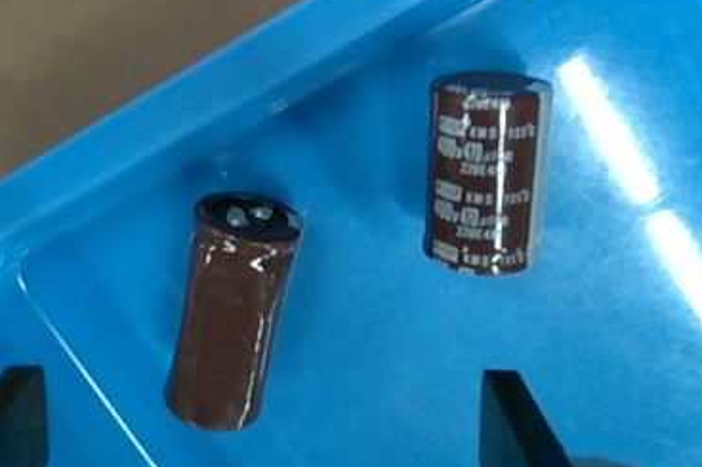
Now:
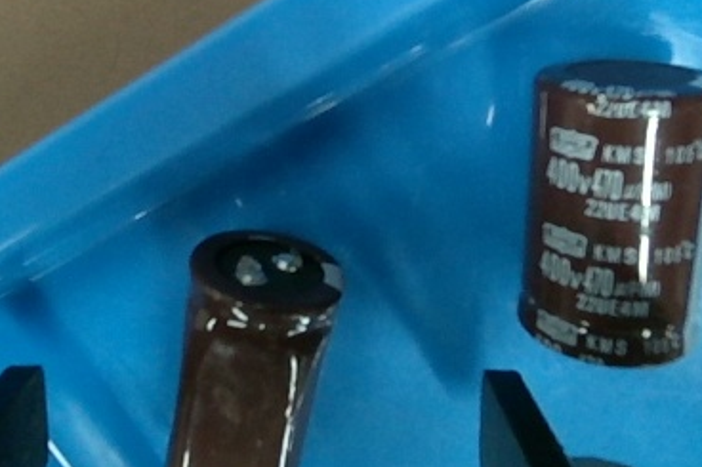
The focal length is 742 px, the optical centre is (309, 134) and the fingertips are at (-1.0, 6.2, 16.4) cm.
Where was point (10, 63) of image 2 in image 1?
[57, 70]
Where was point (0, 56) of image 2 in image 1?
[50, 64]
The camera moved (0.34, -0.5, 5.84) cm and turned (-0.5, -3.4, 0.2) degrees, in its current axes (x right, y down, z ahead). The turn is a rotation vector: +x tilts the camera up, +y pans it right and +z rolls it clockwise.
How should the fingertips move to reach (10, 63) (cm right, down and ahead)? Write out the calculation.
Match in image 1: (57, 70)
Lens distortion: small
With the camera's turn undone = (57, 70) rotated by (0.5, 3.4, -0.2) degrees = (105, 65)
Parallax in x = 105 - 10 = 95 px
Pixels from centre = 105 - 309 = -204 px
Depth = (focal length * move right - pixels from centre * move ahead) / parallax = (742 * 0.34 - (-204) * 5.84) / 95 = (252.28 - (-1191.36)) / 95 = 1443.64 / 95 = 15.2 cm
Right of the camera = (x - centre x) * depth / focal length = (10 - 309) * 15.2 / 742 = -6.1 cm
Down from the camera = (y - centre y) * depth / focal length = (63 - 134) * 15.2 / 742 = -1.5 cm
Offset = (right, down, depth) - fingertips = (-6.1, -1.5, 15.2) - (-1.0, 6.2, 16.4) = (-5.1, -7.7, -1.2) cm
Between the fingers? no
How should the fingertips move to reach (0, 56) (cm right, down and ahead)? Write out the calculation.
Match in image 1: (50, 64)
Lens distortion: small
With the camera's turn undone = (50, 64) rotated by (0.5, 3.4, -0.2) degrees = (98, 60)
Parallax in x = 98 - 0 = 98 px
Pixels from centre = 98 - 309 = -211 px
Depth = (focal length * move right - pixels from centre * move ahead) / parallax = (742 * 0.34 - (-211) * 5.84) / 98 = (252.28 - (-1232.24)) / 98 = 1484.52 / 98 = 15.1 cm
Right of the camera = (x - centre x) * depth / focal length = (0 - 309) * 15.1 / 742 = -6.3 cm
Down from the camera = (y - centre y) * depth / focal length = (56 - 134) * 15.1 / 742 = -1.6 cm
Offset = (right, down, depth) - fingertips = (-6.3, -1.6, 15.1) - (-1.0, 6.2, 16.4) = (-5.3, -7.8, -1.3) cm
Between the fingers? no
